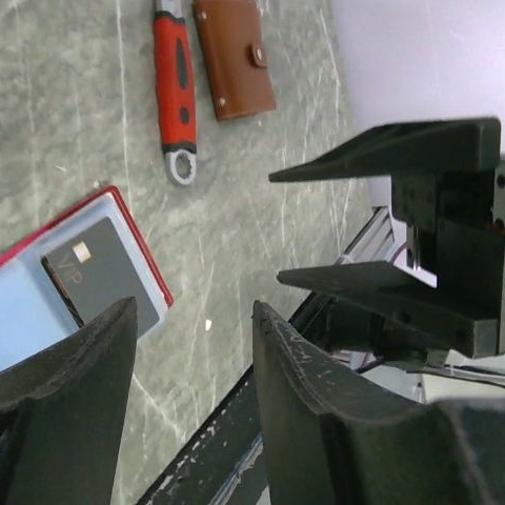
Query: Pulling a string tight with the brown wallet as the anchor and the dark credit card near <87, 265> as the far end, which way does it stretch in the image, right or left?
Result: left
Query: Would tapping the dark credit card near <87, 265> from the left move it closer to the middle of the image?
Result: yes
